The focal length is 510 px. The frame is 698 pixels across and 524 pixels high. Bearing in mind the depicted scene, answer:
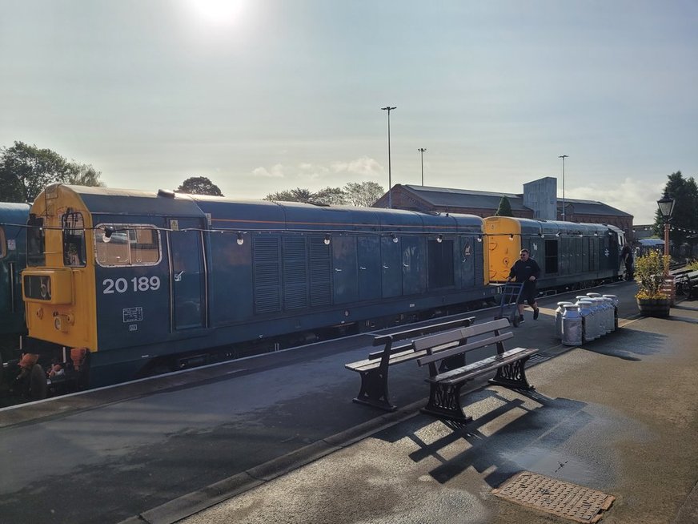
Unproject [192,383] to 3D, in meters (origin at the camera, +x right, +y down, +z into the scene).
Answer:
(-2.45, 1.90, 7.96)

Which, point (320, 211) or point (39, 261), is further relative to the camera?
point (320, 211)

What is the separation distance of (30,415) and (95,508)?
9.63 ft

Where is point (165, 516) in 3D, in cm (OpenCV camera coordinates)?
(-151, 209, 419)

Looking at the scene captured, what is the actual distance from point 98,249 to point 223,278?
2391 mm

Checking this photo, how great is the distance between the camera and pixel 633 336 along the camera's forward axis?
11.2m

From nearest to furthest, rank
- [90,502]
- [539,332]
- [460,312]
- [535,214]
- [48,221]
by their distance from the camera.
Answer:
1. [90,502]
2. [48,221]
3. [539,332]
4. [460,312]
5. [535,214]

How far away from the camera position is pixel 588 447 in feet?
17.7

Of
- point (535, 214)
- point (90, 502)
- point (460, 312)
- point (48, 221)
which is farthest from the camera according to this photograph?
point (535, 214)

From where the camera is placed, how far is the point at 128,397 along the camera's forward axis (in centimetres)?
724

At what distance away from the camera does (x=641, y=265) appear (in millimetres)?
14031

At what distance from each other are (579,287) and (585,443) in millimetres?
19234

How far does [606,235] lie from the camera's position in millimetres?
25359

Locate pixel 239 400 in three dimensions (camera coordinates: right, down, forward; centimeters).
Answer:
(-152, 192, 709)

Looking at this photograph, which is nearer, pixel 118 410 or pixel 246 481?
pixel 246 481

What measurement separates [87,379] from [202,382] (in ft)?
5.52

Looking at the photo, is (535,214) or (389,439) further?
(535,214)

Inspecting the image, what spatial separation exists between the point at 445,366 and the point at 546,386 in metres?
1.62

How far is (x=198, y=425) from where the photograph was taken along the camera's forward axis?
6.17m

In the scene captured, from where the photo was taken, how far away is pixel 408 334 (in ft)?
22.4

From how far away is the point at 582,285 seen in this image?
76.0 ft

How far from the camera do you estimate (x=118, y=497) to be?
4.49m

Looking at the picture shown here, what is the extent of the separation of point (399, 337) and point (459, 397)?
1.10 meters
